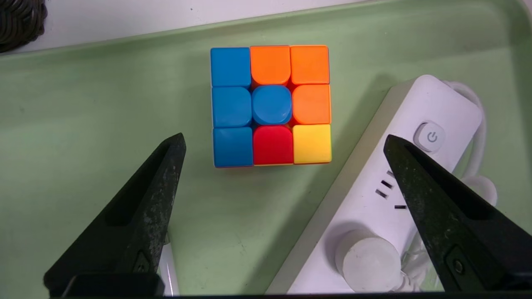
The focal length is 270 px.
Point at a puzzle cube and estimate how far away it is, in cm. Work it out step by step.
Pixel: (271, 106)
Edge pixels: (269, 46), (273, 164)
Size in pixels = sqrt((273 - 269)^2 + (164 - 46)^2) = 118 px
Real size ≈ 5.6 cm
Depth = focal length * real size / size in pixels = 270 * 5.6 / 118 = 12.8 cm
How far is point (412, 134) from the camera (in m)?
0.157
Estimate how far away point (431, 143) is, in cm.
15.5
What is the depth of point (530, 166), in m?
0.197
